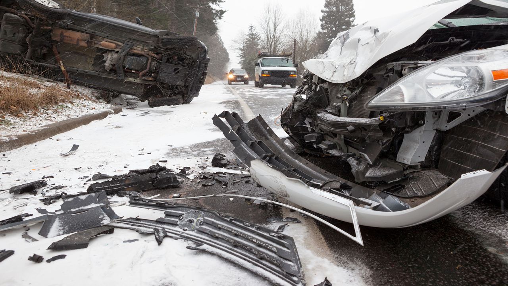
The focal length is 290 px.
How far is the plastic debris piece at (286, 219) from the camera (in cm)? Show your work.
Edges: (266, 219), (300, 220)
Real size ~ 27.5 cm
Size in pixels = sqrt((300 - 266)**2 + (220 - 219)**2) = 34 px
Distance from the camera = focal length * real size / size in pixels = 290 * 27.5 / 34 = 234.6 cm
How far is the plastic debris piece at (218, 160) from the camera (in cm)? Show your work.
Edges: (211, 162), (228, 162)
Real size ~ 22.3 cm
Size in pixels = 228 - 211 = 17 px
Distance from the camera = focal length * real size / size in pixels = 290 * 22.3 / 17 = 380.4 cm
